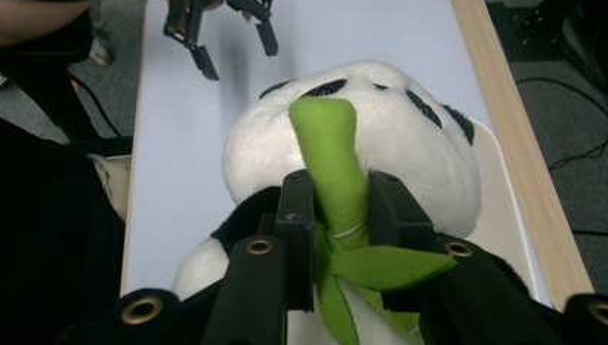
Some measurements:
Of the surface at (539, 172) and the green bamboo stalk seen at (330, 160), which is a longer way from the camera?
the surface at (539, 172)
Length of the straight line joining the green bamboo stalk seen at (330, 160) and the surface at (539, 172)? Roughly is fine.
0.50 meters
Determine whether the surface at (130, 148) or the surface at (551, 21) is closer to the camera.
the surface at (130, 148)
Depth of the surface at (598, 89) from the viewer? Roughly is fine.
1.32 meters
